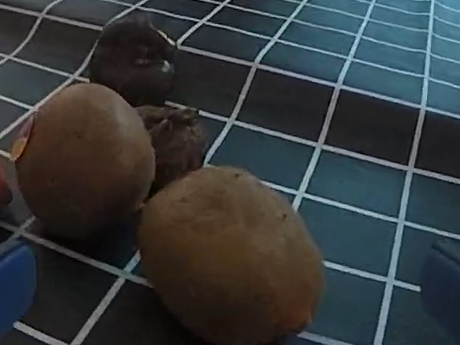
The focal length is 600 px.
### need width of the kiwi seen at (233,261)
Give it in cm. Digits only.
5

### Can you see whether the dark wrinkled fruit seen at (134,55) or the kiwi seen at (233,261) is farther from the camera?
dark wrinkled fruit

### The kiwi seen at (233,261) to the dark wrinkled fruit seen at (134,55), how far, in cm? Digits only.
16

